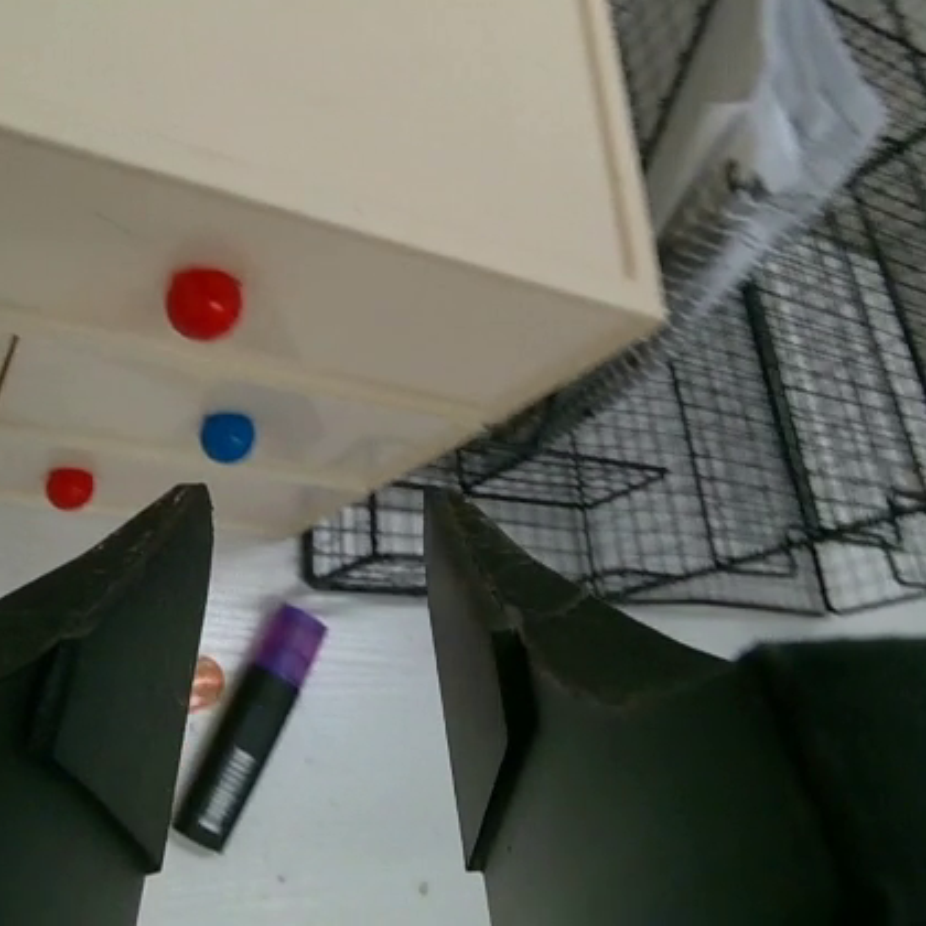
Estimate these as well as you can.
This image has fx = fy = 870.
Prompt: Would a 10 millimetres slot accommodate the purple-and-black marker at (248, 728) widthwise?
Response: No

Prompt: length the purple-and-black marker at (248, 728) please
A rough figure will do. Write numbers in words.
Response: One hundred three millimetres

